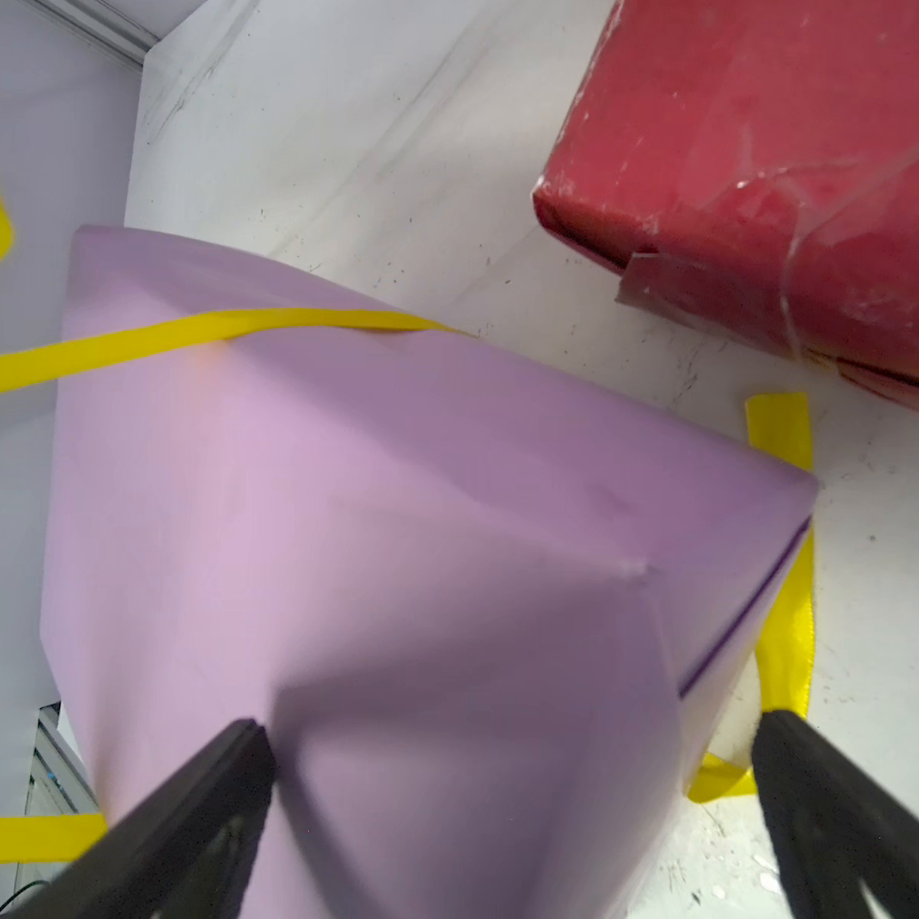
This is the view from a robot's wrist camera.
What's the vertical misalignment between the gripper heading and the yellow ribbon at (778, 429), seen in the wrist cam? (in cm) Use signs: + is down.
-1.3

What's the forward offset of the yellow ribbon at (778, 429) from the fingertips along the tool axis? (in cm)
10.2

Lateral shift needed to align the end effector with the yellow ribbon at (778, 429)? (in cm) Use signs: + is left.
-9.4

